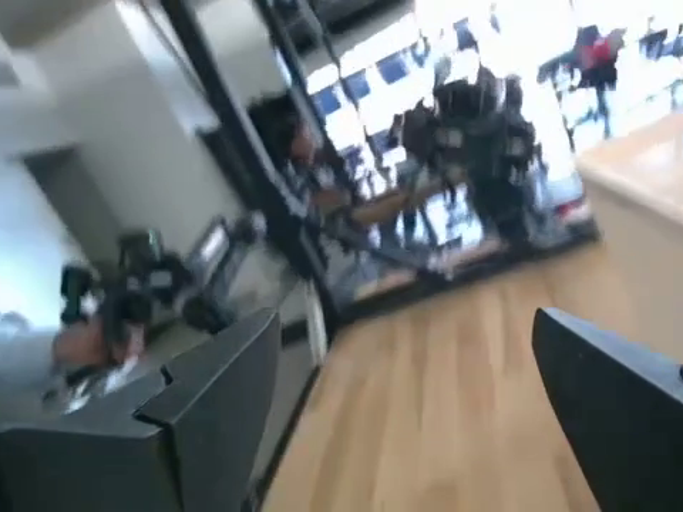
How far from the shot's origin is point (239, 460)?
8.3cm

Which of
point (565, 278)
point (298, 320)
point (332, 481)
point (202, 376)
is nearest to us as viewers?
point (202, 376)

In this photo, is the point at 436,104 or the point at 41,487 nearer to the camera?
the point at 41,487

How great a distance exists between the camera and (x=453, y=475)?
1.379ft

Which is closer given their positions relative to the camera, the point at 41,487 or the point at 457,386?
the point at 41,487

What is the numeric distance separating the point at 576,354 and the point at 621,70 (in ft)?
12.072

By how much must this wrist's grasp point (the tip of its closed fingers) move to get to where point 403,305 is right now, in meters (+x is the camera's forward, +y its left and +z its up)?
(0.709, -0.093, -0.069)

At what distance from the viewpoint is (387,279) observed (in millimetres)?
883

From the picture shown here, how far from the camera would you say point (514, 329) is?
0.588 m

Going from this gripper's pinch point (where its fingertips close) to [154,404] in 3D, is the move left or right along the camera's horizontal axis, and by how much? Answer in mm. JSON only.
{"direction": "left", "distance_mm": 44}

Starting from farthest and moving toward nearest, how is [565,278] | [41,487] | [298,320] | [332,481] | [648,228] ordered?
[298,320]
[565,278]
[332,481]
[648,228]
[41,487]

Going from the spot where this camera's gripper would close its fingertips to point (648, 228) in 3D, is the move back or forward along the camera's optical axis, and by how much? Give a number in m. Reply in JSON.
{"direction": "forward", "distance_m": 0.146}

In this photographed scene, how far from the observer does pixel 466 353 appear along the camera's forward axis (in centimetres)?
59.3

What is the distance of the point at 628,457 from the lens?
2.82 inches

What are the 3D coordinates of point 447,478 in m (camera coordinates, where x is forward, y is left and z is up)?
(0.422, -0.099, -0.207)

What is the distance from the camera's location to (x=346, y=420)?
22.93 inches

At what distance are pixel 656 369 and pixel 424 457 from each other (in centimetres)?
43.3

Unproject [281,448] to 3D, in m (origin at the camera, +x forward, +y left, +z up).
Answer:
(0.592, 0.075, -0.245)

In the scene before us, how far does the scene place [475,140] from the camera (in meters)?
0.547

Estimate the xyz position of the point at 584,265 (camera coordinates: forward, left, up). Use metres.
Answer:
(0.648, -0.355, -0.013)

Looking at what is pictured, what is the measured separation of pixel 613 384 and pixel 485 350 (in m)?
0.529

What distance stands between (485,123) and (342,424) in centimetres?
41.1

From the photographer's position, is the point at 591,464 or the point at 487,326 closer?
the point at 591,464

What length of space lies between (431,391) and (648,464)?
50.6cm

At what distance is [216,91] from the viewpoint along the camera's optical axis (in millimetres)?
763

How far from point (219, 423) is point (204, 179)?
387.1cm

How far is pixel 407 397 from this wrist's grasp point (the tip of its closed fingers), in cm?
48.8
